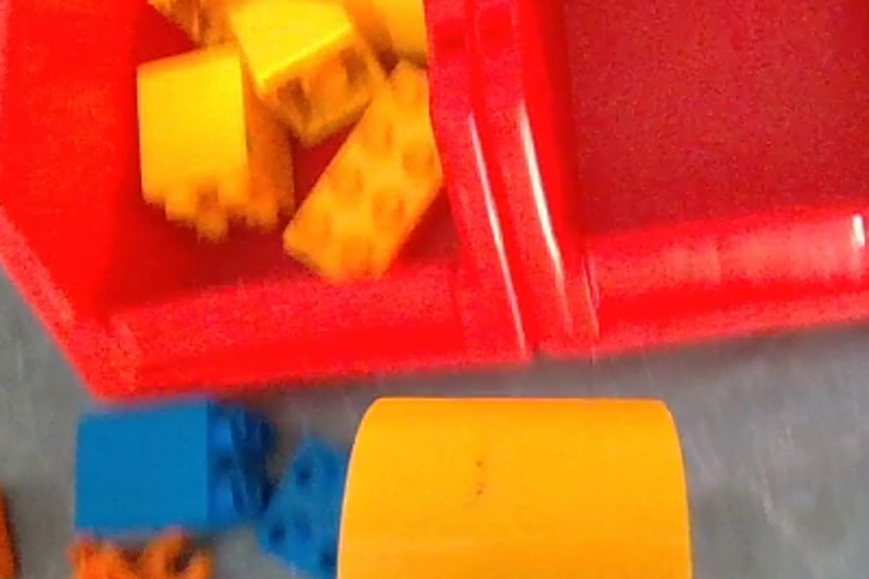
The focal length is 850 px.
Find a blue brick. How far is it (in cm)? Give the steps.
Pixel: (179, 464)
Edge pixels: (77, 469), (266, 469)
Apparent size = 266 − 77 = 189 px
Real size ≈ 4.8 cm
Distance = focal length × real size ÷ apparent size = 850 × 4.8 ÷ 189 = 21.6 cm
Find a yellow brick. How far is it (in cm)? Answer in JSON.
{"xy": [369, 199], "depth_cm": 24.4}
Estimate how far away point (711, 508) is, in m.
0.22
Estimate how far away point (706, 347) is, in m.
0.23
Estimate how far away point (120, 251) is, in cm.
22.8
